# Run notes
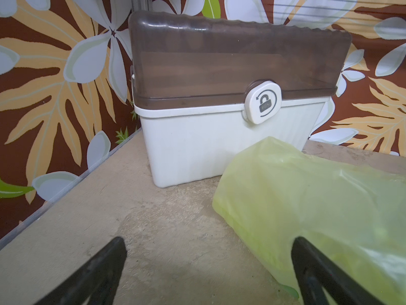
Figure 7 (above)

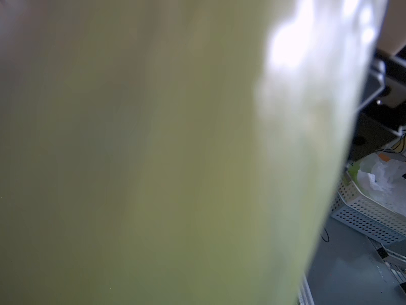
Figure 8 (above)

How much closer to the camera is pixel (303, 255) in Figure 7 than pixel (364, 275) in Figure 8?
430 mm
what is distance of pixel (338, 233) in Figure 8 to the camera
615 mm
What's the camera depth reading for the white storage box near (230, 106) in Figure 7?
223 mm
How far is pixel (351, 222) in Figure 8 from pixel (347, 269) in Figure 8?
229 mm
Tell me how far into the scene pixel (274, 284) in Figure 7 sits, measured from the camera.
183 mm
